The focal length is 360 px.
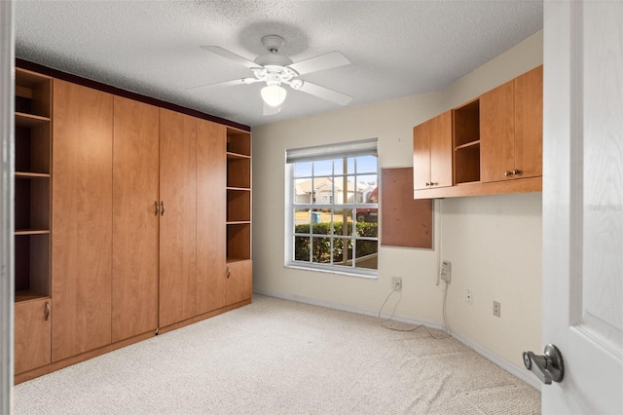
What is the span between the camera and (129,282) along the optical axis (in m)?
3.28

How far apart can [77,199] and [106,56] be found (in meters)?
1.14

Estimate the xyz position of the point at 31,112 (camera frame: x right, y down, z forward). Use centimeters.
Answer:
(-230, -78, 298)

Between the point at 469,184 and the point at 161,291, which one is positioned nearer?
the point at 469,184

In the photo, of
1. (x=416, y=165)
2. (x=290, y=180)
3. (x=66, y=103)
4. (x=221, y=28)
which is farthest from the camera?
(x=290, y=180)

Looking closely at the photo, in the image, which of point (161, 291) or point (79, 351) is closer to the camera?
point (79, 351)

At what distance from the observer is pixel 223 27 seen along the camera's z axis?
2348 mm

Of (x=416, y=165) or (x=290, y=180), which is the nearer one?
(x=416, y=165)

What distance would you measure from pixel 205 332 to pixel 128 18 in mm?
2729

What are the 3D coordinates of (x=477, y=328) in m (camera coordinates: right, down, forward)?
(1.41, 1.03, 3.08)

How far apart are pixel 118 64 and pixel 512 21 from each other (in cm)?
293

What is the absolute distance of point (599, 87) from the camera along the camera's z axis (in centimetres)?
64

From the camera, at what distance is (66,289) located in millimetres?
2842

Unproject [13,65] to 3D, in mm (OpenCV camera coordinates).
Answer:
(-362, -172, 441)

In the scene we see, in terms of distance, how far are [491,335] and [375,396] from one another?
118 cm

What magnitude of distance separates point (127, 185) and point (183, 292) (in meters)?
1.22

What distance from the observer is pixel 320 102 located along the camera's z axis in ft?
13.2

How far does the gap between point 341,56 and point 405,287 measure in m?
2.61

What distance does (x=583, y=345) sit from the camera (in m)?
0.69

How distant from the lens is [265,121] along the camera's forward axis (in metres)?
4.85

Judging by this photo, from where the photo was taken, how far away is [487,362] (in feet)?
9.37

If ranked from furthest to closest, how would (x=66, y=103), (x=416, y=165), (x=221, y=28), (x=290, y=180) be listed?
(x=290, y=180)
(x=416, y=165)
(x=66, y=103)
(x=221, y=28)

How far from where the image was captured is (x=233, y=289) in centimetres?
431
